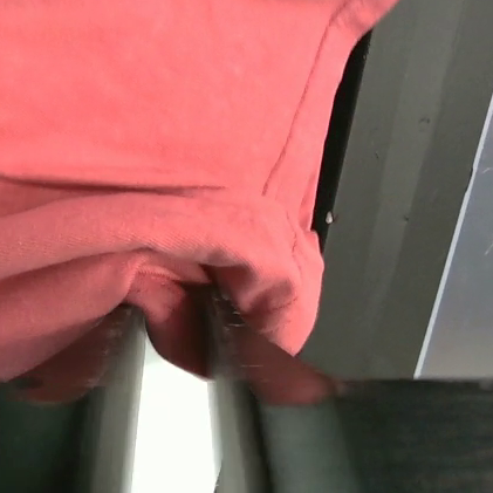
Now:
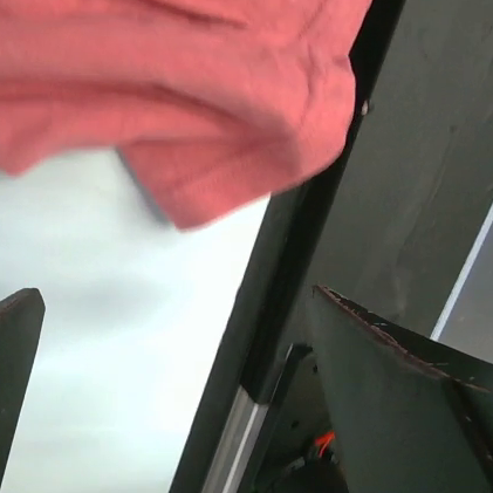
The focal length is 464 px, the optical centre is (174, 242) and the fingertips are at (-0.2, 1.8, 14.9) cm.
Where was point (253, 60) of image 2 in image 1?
[235, 216]
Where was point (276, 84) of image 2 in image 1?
[265, 236]
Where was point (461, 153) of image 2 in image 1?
[415, 236]
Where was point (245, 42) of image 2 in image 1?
[223, 201]
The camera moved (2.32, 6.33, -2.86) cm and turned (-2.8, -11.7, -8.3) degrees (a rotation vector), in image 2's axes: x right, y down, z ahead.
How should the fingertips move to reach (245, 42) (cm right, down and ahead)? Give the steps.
Match in image 1: (223, 201)
Lens distortion: small
With the camera's turn undone = (223, 201) rotated by (2.8, 11.7, 8.3) degrees = (330, 191)
Parallax in y = 191 − 42 = 149 px
Pixels from centre = 191 − 242 = -51 px
Depth = (focal length × move down − pixels from centre × move ahead) ÷ parallax = (464 × 6.33 − (-51) × (-2.86)) ÷ 149 = (2937.12 − 145.86) ÷ 149 = 2791.26 ÷ 149 = 18.7 cm
Right of the camera = (x − centre x) × depth ÷ focal length = (245 − 174) × 18.7 ÷ 464 = 2.9 cm
Down from the camera = (y − centre y) × depth ÷ focal length = (42 − 242) × 18.7 ÷ 464 = -8.1 cm
Offset = (right, down, depth) − fingertips = (2.9, -8.1, 18.7) − (-0.2, 1.8, 14.9) = (3.1, -9.9, 3.8) cm
Would closing now pinch that exact spot? no
